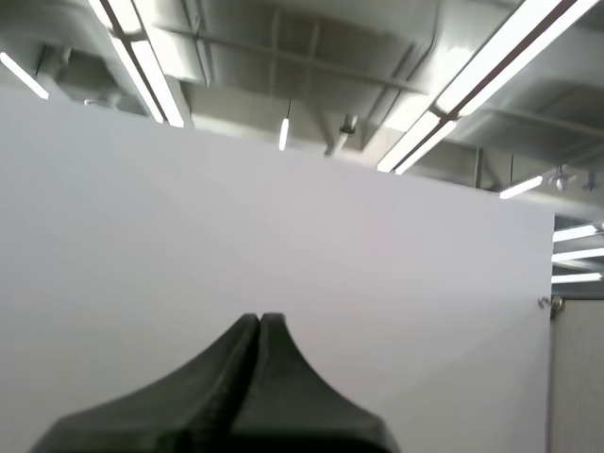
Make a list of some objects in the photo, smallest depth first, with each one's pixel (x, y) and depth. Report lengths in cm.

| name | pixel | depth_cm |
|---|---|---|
| gray partition panel | [577, 403] | 49.3 |
| metal hook | [557, 304] | 55.2 |
| fluorescent ceiling light | [530, 13] | 126.6 |
| fluorescent ceiling light | [447, 127] | 213.6 |
| fluorescent ceiling light | [142, 51] | 215.1 |
| fluorescent ceiling light | [428, 121] | 219.5 |
| fluorescent ceiling light | [528, 185] | 300.0 |
| fluorescent ceiling light | [588, 230] | 301.6 |
| ceiling pipe | [347, 128] | 309.7 |
| fluorescent ceiling light | [576, 255] | 311.1 |
| ceiling pipe | [478, 167] | 329.2 |

